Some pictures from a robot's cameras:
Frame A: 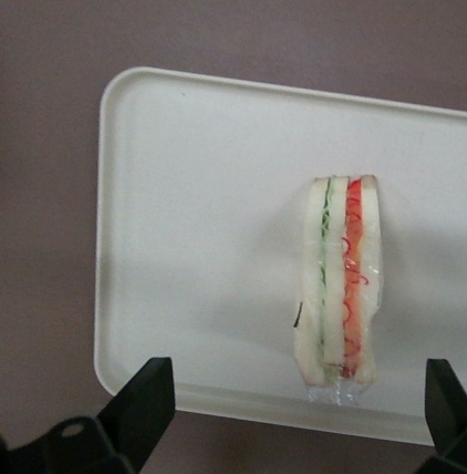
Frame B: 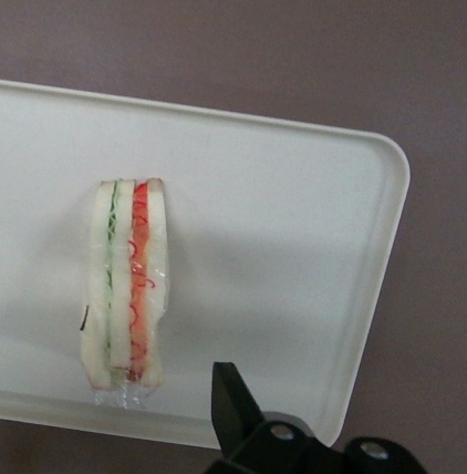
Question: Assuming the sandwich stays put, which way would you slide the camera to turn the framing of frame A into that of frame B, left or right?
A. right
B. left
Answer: A. right

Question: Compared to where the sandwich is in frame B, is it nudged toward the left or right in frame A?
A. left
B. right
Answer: B. right

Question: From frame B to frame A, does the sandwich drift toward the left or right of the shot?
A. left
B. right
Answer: B. right

